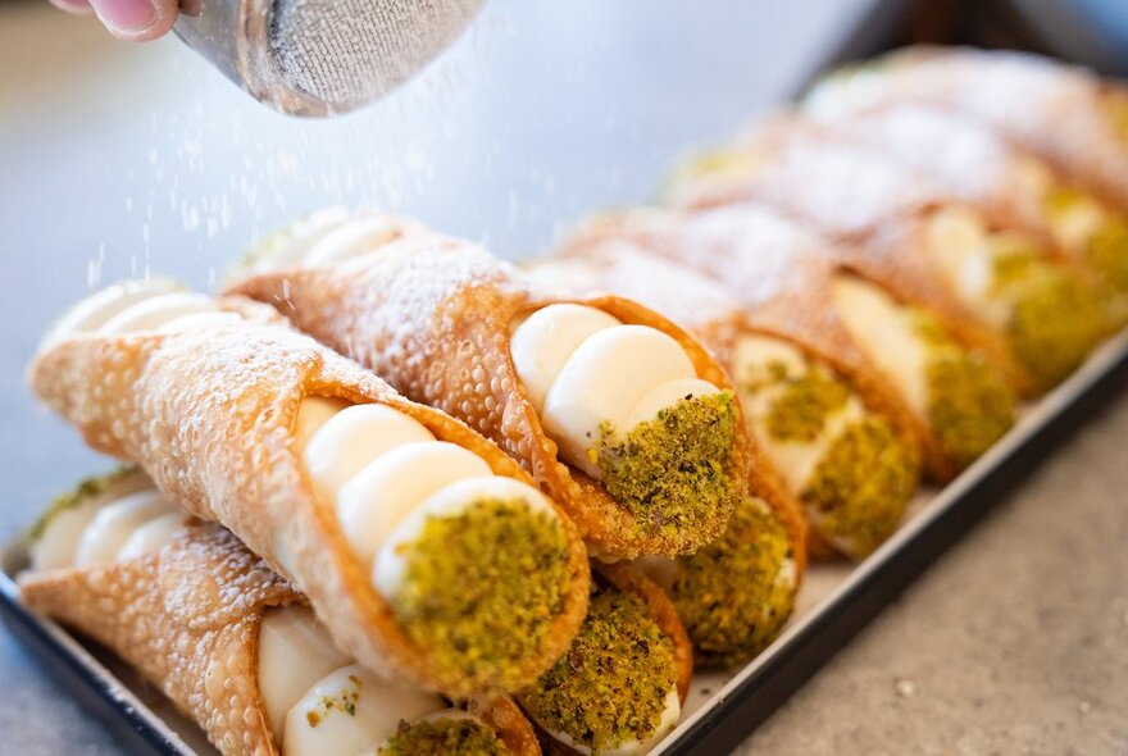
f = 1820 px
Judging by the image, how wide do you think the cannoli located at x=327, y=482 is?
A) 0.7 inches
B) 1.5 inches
B
